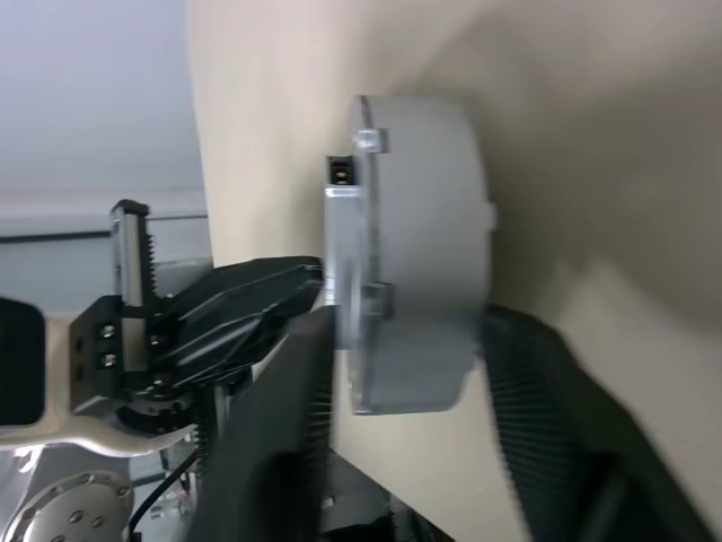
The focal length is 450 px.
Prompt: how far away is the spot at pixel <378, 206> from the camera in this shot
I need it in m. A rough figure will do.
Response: 0.08 meters

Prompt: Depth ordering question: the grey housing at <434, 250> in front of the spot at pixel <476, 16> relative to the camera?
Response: yes

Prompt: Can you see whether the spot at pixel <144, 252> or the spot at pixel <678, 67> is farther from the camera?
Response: the spot at pixel <144, 252>

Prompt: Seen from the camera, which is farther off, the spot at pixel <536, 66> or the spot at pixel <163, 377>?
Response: the spot at pixel <163, 377>

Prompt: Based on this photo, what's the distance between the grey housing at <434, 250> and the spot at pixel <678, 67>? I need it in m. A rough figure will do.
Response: 0.06 meters

